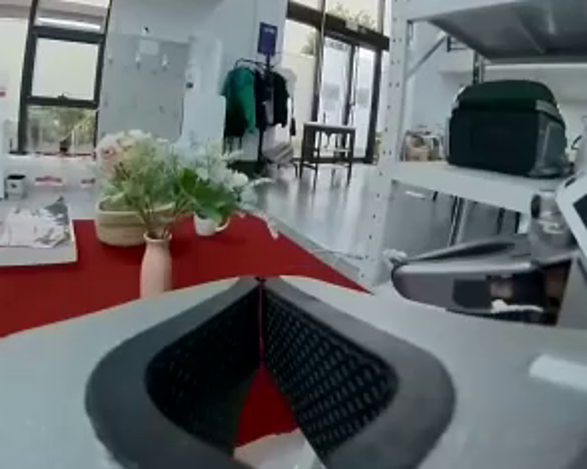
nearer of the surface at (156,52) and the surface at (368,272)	The surface at (368,272)
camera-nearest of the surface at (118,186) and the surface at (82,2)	The surface at (118,186)
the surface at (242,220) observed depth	98.6 centimetres
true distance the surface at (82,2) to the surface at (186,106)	190.9 centimetres
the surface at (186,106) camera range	300.7 centimetres
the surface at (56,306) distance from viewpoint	45.4 centimetres
